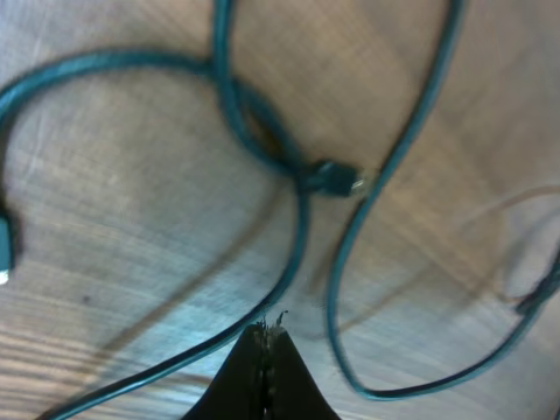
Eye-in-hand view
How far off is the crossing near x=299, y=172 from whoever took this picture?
About 15.3 cm.
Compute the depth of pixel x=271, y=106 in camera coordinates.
The camera is 13.8 cm from pixel x=271, y=106.
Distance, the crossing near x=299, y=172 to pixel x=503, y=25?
Roughly 11.2 cm.
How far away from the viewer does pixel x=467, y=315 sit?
I'd say 28.1 cm.
